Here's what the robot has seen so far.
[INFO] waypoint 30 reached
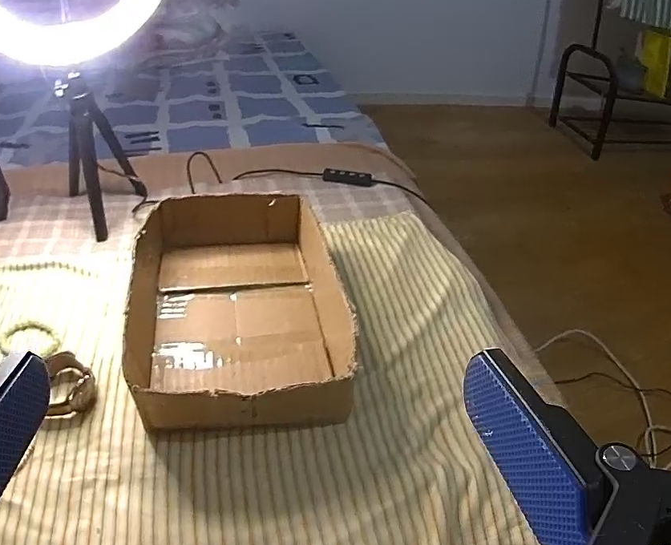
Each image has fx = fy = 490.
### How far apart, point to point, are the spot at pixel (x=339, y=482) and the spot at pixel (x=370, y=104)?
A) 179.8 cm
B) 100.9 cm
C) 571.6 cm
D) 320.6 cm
A

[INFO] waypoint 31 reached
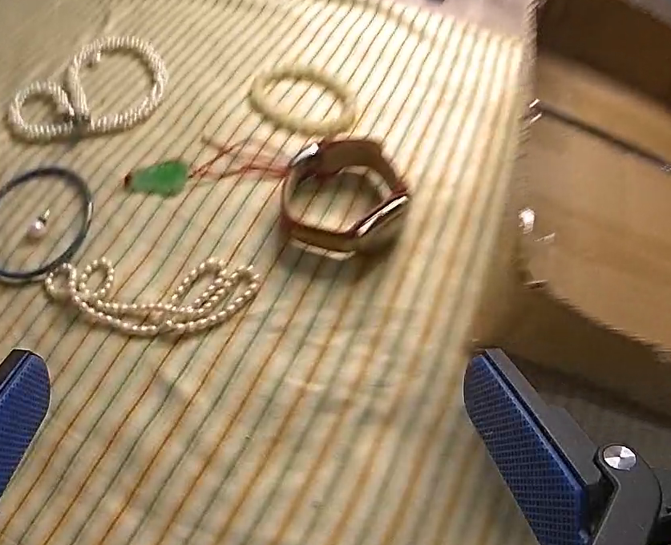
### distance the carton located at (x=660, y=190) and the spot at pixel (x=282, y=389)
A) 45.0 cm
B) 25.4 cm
B

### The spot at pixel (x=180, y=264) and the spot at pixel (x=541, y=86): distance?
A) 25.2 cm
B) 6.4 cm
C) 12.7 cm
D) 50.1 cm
A

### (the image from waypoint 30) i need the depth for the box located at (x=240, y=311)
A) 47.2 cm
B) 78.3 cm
A

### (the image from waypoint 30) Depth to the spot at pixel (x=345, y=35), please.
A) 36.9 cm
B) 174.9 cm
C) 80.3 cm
B

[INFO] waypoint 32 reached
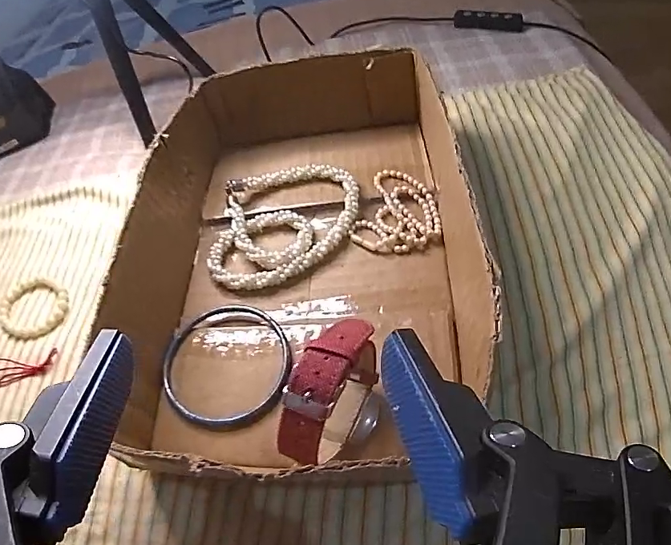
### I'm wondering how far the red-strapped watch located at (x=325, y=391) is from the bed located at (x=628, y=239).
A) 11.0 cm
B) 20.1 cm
B

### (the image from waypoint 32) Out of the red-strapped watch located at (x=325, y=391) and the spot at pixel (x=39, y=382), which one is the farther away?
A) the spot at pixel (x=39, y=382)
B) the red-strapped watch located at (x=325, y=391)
A

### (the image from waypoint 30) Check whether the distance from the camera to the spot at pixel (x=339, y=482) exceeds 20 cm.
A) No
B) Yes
B

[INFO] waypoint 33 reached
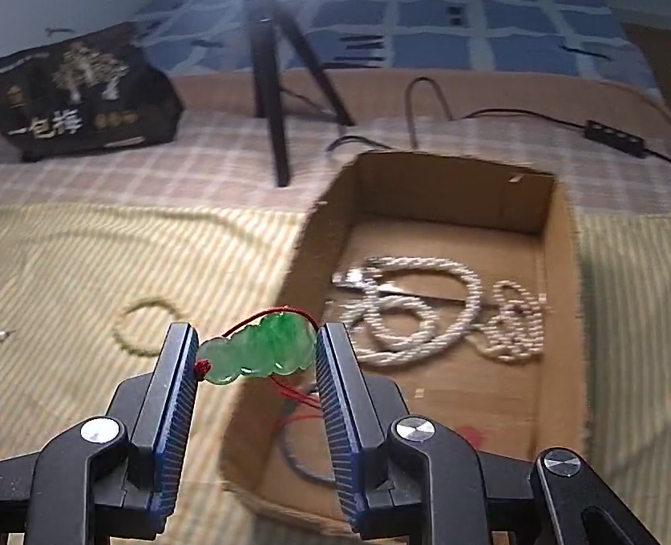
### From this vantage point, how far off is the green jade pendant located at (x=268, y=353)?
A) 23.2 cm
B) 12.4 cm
B

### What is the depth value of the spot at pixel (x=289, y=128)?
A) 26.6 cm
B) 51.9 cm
B

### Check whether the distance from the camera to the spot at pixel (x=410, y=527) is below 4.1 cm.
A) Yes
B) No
B

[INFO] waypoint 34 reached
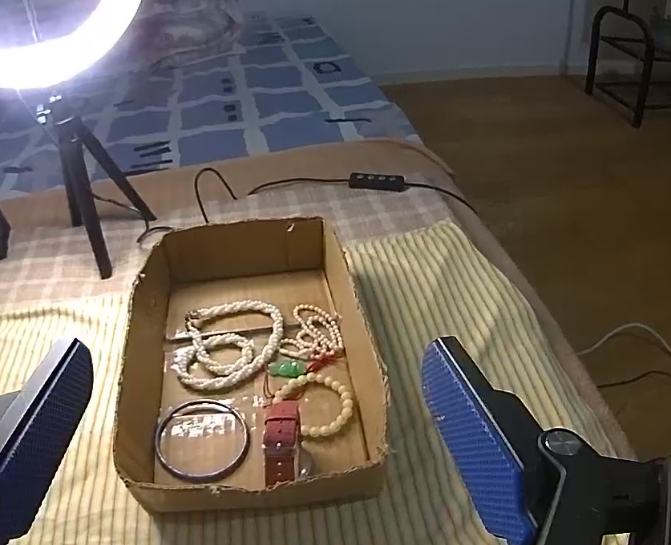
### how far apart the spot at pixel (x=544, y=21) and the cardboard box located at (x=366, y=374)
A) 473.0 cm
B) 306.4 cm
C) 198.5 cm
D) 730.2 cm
C

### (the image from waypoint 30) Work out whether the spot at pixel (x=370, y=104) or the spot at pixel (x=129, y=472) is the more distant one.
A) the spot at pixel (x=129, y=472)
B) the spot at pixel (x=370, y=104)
B

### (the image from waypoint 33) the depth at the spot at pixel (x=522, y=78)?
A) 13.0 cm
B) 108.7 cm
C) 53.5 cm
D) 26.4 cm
C

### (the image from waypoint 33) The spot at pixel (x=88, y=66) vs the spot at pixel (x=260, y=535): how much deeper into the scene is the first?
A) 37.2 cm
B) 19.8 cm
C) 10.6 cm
B

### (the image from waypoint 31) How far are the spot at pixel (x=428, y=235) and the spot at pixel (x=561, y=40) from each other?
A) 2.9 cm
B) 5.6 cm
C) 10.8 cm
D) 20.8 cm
D

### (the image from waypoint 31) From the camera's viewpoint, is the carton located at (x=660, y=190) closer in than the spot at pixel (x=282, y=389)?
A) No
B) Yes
A

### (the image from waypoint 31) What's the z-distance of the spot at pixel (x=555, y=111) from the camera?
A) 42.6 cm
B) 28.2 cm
B

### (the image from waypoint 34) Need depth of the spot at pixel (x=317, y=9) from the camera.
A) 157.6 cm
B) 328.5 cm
A

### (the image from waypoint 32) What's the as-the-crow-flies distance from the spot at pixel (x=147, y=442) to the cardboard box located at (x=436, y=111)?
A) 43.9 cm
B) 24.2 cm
B

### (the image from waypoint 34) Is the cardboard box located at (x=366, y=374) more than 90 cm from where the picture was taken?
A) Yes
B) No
B

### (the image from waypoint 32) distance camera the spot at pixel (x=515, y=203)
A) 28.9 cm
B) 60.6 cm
A

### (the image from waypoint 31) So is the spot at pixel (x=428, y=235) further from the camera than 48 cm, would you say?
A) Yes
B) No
B

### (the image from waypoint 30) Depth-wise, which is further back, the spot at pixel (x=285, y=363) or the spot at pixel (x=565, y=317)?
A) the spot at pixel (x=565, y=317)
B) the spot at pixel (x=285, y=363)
A

